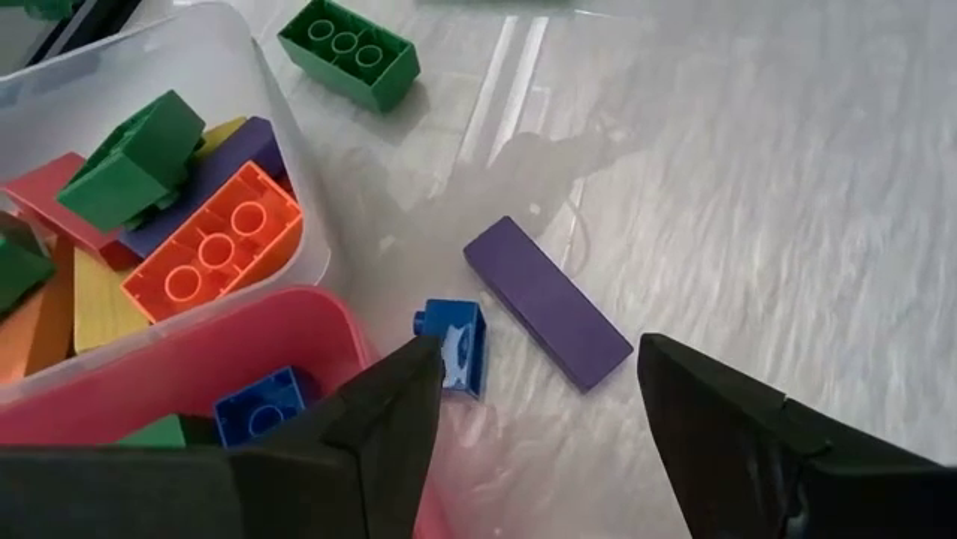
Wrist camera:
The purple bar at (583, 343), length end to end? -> approximately 0.075 m
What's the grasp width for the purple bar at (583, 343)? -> approximately 0.026 m
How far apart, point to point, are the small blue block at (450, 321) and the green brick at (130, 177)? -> approximately 0.122 m
